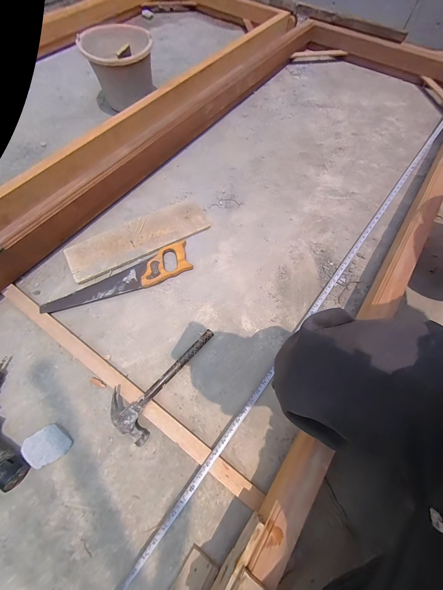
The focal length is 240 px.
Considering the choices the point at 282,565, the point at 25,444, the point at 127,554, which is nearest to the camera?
the point at 282,565

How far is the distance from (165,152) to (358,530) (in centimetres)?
115.5

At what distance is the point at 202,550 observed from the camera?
45.0 centimetres

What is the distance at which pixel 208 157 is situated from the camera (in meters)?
0.919

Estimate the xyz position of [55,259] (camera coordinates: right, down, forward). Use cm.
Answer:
(-49.2, -10.5, 71.7)

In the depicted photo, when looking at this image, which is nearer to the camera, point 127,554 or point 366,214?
point 127,554

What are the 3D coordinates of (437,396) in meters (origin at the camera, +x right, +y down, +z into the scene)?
(0.241, 0.113, 0.270)

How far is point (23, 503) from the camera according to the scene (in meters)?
0.475

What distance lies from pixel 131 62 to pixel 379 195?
3.367 feet

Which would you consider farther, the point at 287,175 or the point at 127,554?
the point at 287,175

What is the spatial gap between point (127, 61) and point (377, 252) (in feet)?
3.597

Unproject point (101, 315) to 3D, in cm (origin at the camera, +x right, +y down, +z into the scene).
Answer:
(-32.0, 5.4, 64.6)

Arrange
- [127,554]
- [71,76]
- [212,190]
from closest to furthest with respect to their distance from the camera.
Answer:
[127,554]
[212,190]
[71,76]

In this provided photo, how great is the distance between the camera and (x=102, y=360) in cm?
59.2

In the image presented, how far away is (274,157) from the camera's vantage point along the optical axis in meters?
0.946

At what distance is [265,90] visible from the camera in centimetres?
117.5

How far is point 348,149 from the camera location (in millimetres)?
962

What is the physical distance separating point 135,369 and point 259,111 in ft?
3.846

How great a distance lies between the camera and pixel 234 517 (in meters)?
0.493

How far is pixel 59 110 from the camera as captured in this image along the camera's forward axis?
108.2 centimetres

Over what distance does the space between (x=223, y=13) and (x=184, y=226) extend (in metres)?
1.684

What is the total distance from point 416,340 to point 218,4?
2230 mm

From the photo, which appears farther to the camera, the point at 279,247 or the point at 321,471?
the point at 279,247
